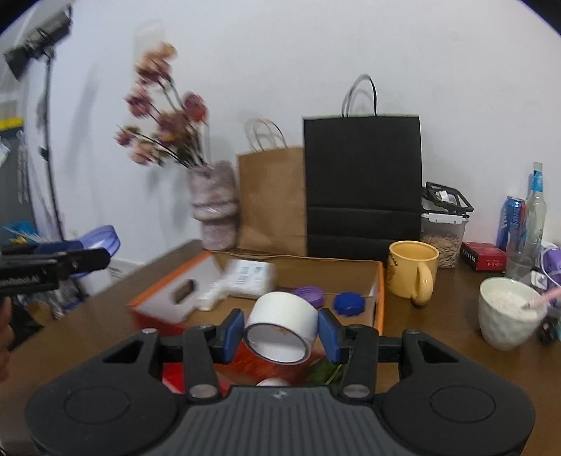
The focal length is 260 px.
will need to grip the blue cap @ (347, 304), how wide is it
Use mm.
Answer: 52 mm
How far does the small white charger block @ (246, 279) lie from the point of view of this shot (mm)?
Answer: 453 mm
Pick the farther one: the white tape roll @ (281, 327) or the purple cap @ (316, 293).
Answer: the purple cap
How wide does the small white charger block @ (246, 279) measure (mm)?
Answer: 91 mm
